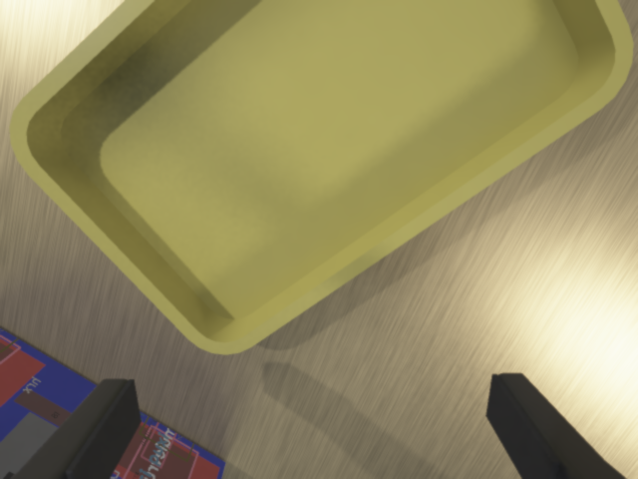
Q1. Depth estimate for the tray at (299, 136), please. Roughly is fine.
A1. 9cm

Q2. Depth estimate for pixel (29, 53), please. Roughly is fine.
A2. 9cm

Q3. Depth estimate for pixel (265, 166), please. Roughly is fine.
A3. 10cm

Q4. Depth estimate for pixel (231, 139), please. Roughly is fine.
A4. 9cm

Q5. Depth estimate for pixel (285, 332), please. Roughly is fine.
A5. 11cm

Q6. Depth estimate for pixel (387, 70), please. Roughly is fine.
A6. 9cm

